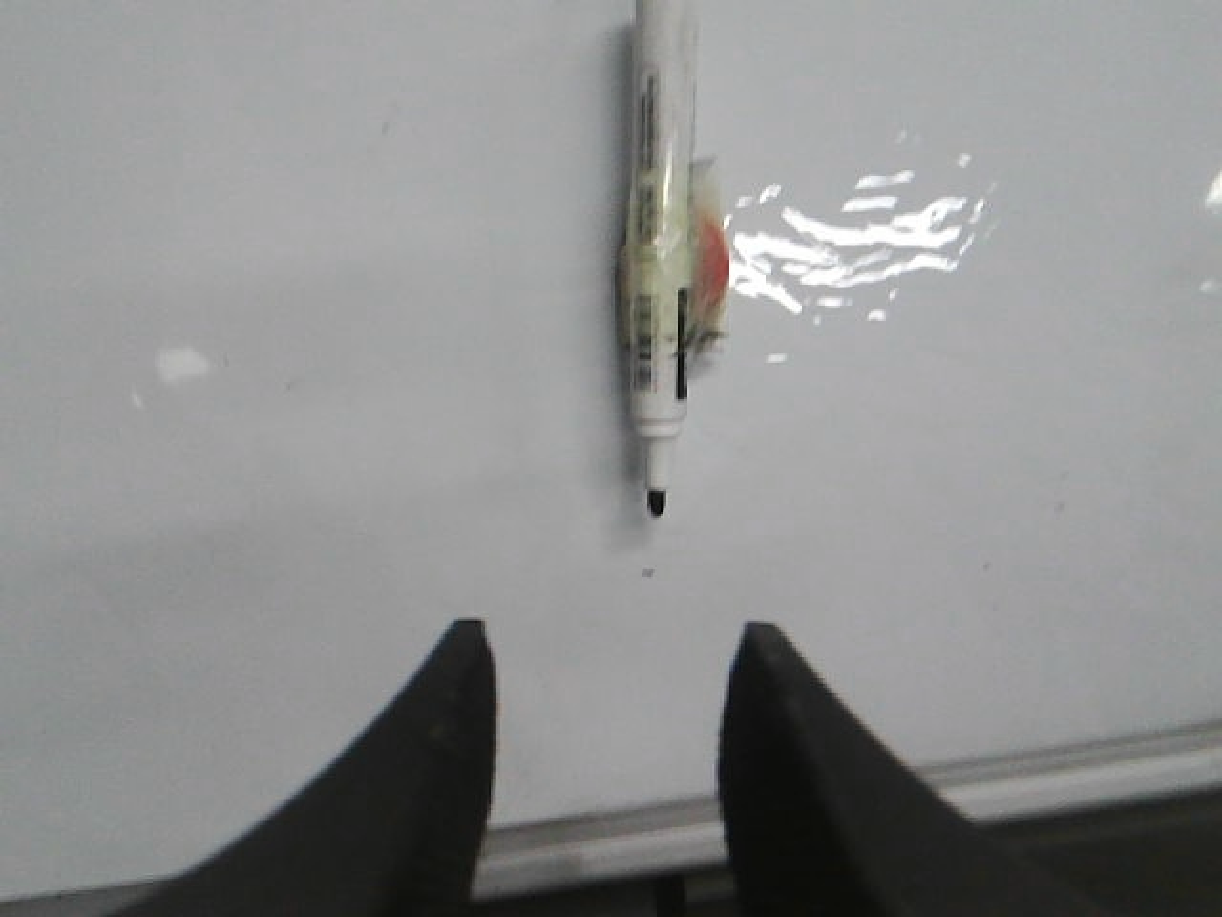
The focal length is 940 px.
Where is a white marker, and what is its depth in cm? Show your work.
Location: (659, 262)
Endpoints: (625, 257), (694, 257)
Size in the image = 694 - 625 = 69 px
Actual size ≈ 1.7 cm
Distance from the camera = focal length × actual size / size in the image = 940 × 1.7 / 69 = 23.2 cm
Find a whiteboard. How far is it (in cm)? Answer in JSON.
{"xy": [312, 402], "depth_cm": 25.8}
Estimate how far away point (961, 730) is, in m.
0.278
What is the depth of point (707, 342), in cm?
25.8
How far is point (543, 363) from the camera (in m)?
0.259
